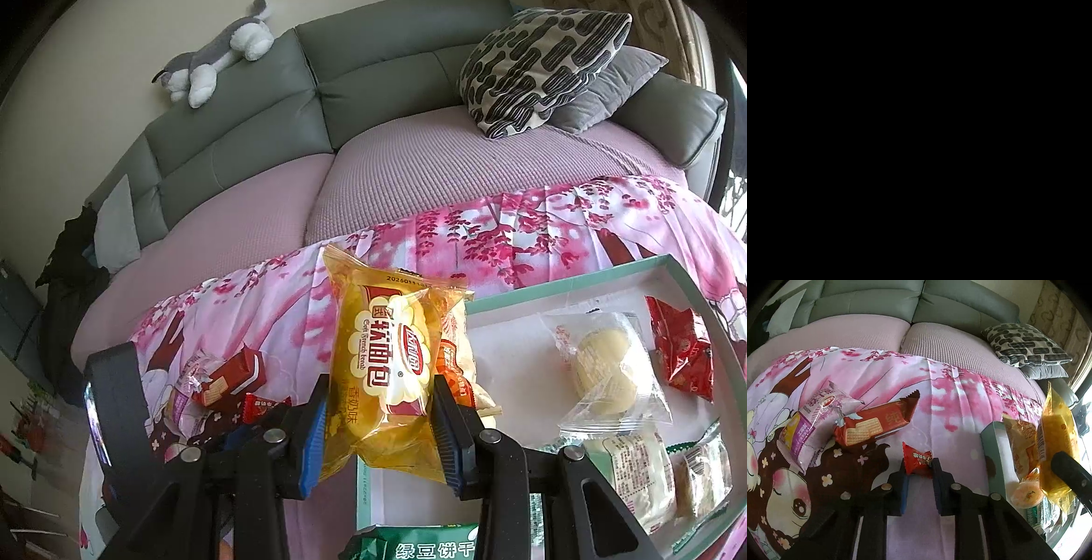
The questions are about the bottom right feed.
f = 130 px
which farther the cartoon-print pink cloth at (880, 381) or the wafer packet at (874, 425)	The cartoon-print pink cloth
